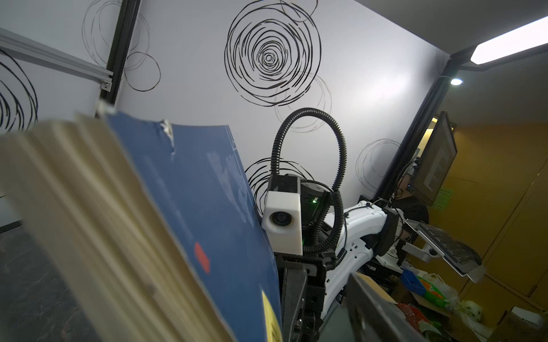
Own-frame vertical fingertip shift toward the yellow label	down
the yellow label depth (from camera) (centimeters)	10.4
